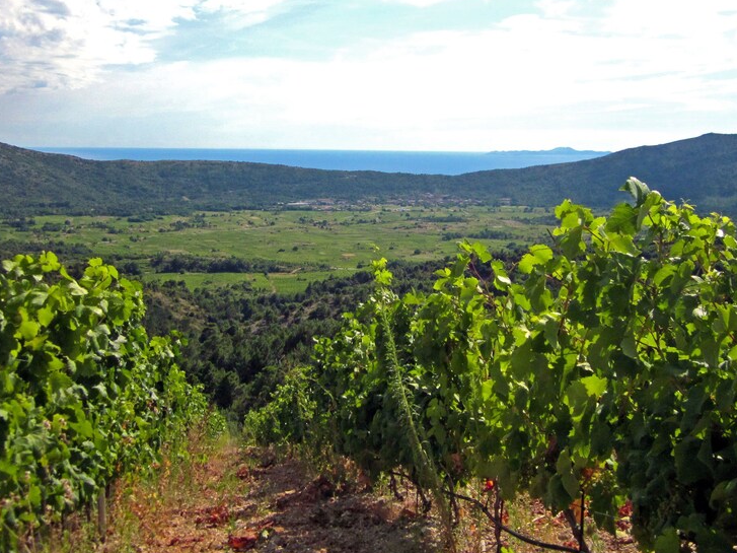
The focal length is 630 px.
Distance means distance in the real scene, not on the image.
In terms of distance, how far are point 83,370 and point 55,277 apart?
140 centimetres

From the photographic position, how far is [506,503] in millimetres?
5166

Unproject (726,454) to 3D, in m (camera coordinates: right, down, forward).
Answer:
(1.22, 0.61, 2.13)

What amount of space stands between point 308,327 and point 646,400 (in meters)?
35.3

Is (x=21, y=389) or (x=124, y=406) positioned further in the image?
(x=124, y=406)

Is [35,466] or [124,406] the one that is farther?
[124,406]

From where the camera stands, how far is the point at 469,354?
13.4 ft

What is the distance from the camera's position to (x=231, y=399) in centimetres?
2899

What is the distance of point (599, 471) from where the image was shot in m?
3.01

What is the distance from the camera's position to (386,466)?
549 centimetres

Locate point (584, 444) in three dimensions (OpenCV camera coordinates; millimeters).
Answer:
(936, 729, 2716)

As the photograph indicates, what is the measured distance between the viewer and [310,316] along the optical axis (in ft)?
149

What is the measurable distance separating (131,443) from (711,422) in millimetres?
4808

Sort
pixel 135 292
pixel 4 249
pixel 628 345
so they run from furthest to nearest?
pixel 4 249 > pixel 135 292 > pixel 628 345

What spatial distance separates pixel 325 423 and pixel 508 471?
4.45 m

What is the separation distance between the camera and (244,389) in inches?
1159

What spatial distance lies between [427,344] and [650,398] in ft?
6.43

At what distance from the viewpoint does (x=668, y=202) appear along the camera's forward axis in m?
2.80

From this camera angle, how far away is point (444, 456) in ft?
14.6

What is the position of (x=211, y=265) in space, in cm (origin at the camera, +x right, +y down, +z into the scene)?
(-1889, -134, 7701)

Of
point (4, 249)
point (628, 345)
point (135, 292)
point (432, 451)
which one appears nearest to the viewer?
point (628, 345)

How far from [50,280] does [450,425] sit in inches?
128

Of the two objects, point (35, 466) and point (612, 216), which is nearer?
point (612, 216)
